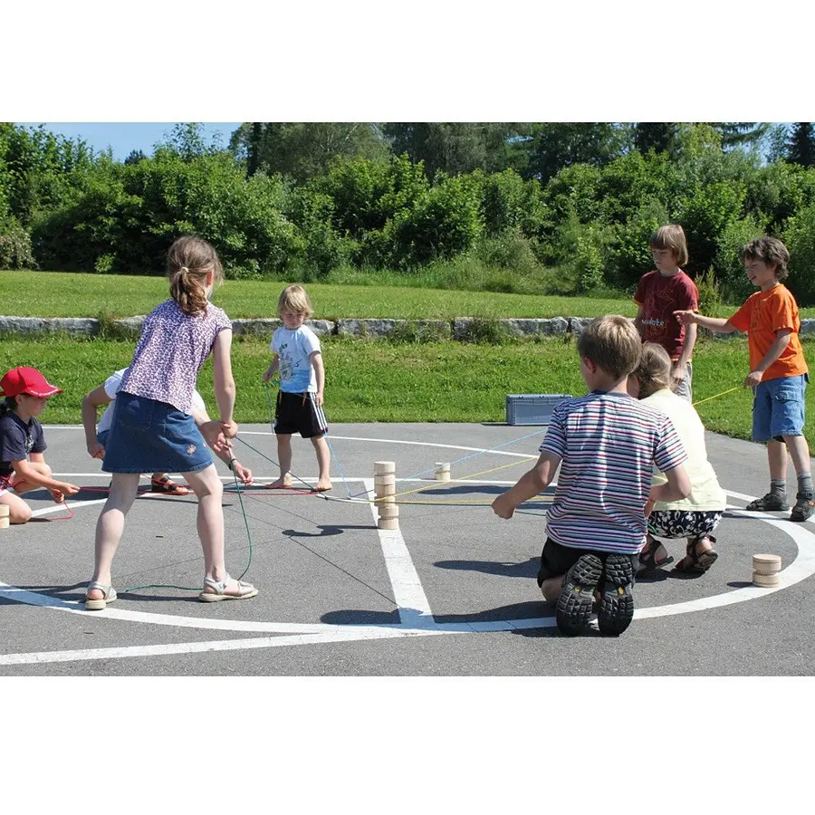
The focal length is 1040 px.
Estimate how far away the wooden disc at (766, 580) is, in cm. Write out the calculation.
Edge pixels: (752, 579), (780, 579)
Real size ≈ 15.5 cm
Apparent size = 780 − 752 = 28 px
Depth = focal length × real size ÷ apparent size = 1040 × 15.5 ÷ 28 = 575.7 cm
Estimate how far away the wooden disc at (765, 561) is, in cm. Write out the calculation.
Edge pixels: (752, 563), (781, 563)
Real size ≈ 16.1 cm
Apparent size = 781 − 752 = 29 px
Depth = focal length × real size ÷ apparent size = 1040 × 16.1 ÷ 29 = 577.4 cm
